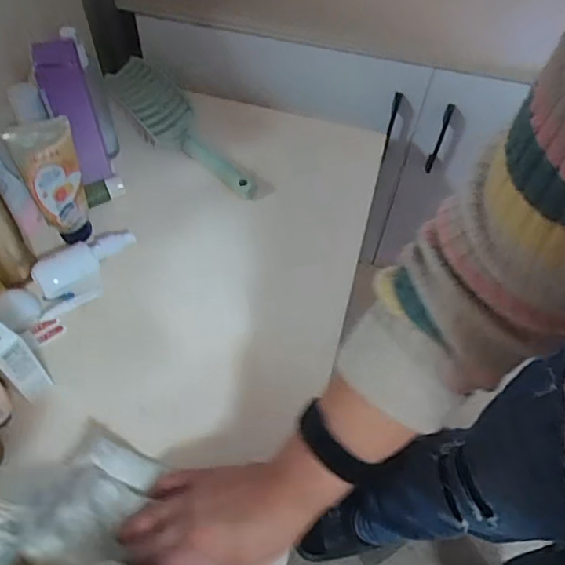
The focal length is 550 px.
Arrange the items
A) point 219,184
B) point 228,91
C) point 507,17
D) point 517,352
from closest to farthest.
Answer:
point 517,352
point 219,184
point 228,91
point 507,17

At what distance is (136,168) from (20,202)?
13.8cm

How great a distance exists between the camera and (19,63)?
577mm

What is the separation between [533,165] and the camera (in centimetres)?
25.7

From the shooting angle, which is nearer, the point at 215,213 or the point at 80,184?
the point at 80,184

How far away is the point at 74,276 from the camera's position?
1.841 feet

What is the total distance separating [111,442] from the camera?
0.469 meters

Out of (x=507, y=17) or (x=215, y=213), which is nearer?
(x=215, y=213)

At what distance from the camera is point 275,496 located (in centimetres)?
39.9

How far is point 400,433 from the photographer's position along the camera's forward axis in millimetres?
384

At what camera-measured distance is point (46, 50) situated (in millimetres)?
482

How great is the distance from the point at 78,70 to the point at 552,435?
21.77 inches

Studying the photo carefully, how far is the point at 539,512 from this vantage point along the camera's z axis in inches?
22.74

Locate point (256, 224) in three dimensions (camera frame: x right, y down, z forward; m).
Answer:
(-0.033, -0.075, 0.709)

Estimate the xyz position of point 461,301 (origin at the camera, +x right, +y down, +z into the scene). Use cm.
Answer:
(10.7, 1.2, 33.0)

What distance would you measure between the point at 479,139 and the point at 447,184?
7.3 centimetres

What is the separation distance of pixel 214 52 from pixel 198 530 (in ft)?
1.875

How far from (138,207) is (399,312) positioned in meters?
0.412

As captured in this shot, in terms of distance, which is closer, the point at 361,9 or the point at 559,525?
the point at 559,525

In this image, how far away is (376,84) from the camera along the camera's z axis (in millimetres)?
706

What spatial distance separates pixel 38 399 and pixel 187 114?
0.363 meters

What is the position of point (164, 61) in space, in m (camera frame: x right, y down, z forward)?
(-0.160, -0.300, 0.746)

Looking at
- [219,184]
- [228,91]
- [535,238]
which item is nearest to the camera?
[535,238]
